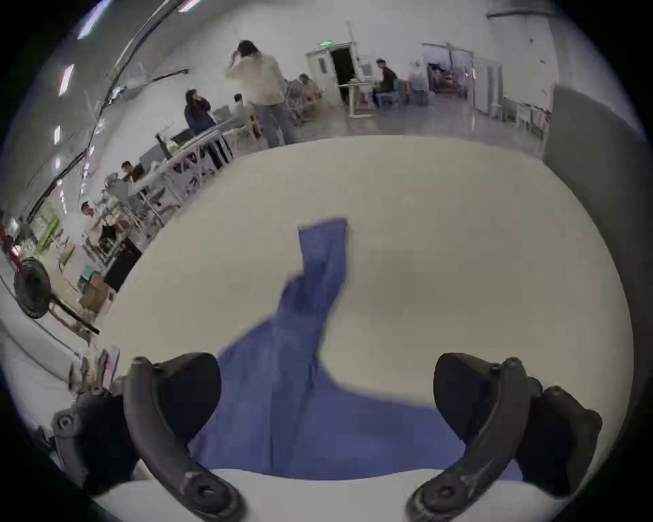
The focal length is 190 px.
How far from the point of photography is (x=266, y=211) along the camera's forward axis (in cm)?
55.3

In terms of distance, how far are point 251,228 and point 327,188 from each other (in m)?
0.253

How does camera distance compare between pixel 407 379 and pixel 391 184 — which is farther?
pixel 391 184

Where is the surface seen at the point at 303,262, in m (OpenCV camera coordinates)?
(-0.046, 0.002, 0.386)

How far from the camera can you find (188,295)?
1.317 feet

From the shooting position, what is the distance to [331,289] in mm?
333

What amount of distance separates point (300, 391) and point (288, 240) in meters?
0.316

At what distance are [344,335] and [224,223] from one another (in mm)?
530

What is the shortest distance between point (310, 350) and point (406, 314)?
156mm

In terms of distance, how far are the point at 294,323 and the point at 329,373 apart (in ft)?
0.324

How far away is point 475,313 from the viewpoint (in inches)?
9.53

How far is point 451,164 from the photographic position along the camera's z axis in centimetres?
54.0

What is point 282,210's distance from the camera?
53.5 cm

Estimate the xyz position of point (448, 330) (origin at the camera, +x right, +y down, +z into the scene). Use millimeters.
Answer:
(183, 103, 241)

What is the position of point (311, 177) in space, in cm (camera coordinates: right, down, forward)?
(-5.4, -29.2, 63.7)

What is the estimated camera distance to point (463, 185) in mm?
451

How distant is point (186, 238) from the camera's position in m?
0.594

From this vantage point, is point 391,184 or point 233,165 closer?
point 391,184

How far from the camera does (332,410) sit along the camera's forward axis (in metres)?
0.208

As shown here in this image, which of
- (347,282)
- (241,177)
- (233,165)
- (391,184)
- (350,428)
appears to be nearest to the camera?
(350,428)

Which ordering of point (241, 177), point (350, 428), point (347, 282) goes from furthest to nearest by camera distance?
point (241, 177) → point (347, 282) → point (350, 428)

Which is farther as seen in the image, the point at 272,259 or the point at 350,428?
the point at 272,259

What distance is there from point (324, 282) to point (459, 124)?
4427 millimetres
